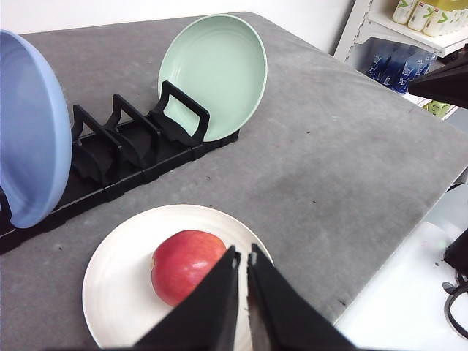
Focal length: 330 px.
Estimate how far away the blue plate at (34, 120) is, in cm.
31.5
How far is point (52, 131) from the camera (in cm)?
29.0
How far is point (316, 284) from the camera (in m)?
0.414
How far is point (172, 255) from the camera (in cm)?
31.9
